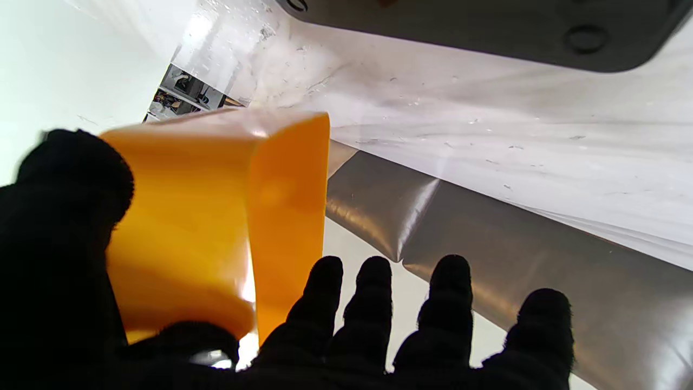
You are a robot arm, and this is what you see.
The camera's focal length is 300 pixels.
Question: Less than 5 inches between the lens and the point at (507, 84)? True or false?
Answer: false

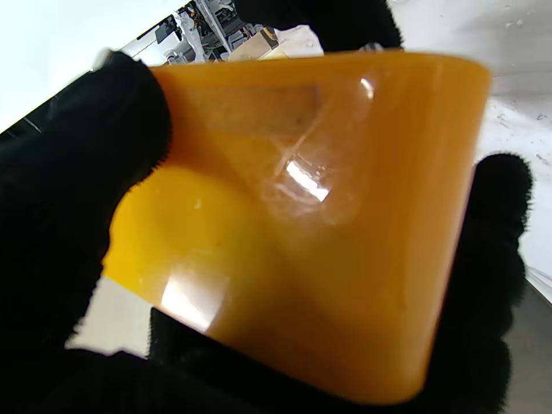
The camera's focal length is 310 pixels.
Question: Less than 20 inches between the lens and the point at (32, 100)? True or false?
Answer: false

